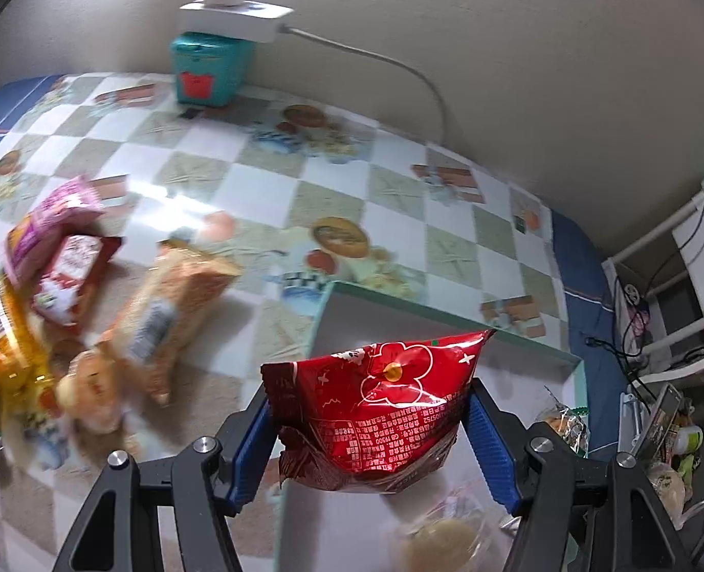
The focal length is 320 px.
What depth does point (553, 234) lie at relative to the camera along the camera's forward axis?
415 mm

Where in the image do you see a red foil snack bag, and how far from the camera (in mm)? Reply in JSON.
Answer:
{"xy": [387, 406], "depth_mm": 91}

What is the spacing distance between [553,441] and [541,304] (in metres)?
0.314

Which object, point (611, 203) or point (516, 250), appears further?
point (611, 203)

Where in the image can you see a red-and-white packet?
[72,278]

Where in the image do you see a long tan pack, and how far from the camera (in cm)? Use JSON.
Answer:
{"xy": [172, 319], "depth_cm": 16.5}

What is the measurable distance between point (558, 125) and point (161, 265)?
0.482m

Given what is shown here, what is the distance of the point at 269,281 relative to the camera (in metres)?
0.232

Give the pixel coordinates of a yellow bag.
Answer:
[5,339]

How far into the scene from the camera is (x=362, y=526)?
16.9 centimetres

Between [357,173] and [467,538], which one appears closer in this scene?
[467,538]

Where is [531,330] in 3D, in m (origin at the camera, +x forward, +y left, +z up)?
(0.303, -0.198, -0.047)

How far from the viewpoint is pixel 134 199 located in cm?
21.9

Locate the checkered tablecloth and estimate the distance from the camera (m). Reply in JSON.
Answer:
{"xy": [248, 176], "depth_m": 0.267}

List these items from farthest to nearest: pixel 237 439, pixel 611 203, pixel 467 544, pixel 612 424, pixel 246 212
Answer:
pixel 611 203
pixel 612 424
pixel 246 212
pixel 467 544
pixel 237 439

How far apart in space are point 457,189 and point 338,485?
35.5cm

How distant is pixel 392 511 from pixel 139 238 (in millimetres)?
281

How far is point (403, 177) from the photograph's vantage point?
337mm

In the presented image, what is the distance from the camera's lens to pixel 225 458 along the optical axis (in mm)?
66

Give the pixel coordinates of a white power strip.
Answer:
(236, 15)

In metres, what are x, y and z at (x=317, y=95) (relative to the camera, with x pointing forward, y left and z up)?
(0.348, 0.047, 0.243)

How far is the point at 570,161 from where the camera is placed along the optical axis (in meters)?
0.369

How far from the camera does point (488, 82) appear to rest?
30.2 centimetres
